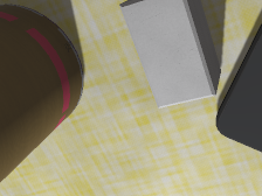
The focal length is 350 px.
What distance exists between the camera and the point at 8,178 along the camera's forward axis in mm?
263

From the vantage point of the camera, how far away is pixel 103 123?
220 millimetres

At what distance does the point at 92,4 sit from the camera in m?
0.190

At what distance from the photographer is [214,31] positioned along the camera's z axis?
0.576ft

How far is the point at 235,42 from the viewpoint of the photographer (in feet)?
0.572

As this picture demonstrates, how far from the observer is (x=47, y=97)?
0.171 meters
